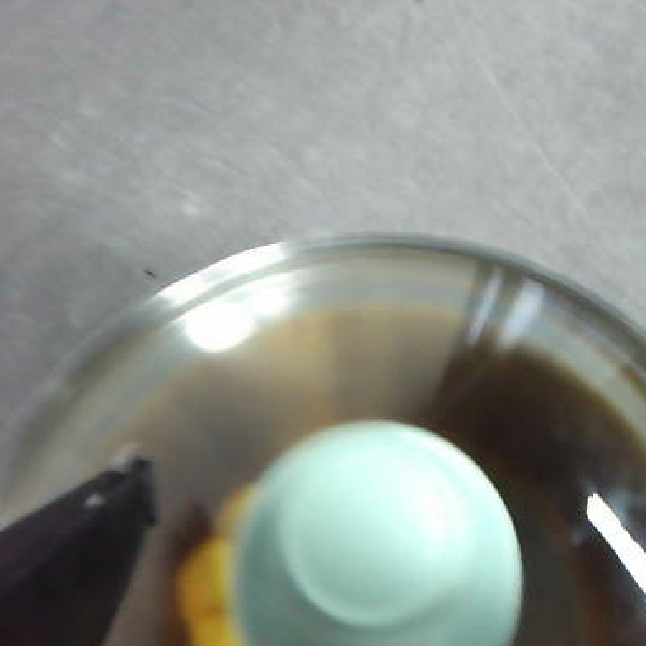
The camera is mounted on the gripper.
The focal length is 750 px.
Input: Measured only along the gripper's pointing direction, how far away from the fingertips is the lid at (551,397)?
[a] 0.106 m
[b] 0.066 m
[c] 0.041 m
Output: [c] 0.041 m
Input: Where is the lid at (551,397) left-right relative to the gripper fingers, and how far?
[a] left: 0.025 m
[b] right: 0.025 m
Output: [b] right: 0.025 m
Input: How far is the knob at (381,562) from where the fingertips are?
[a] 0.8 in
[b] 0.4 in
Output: [a] 0.8 in
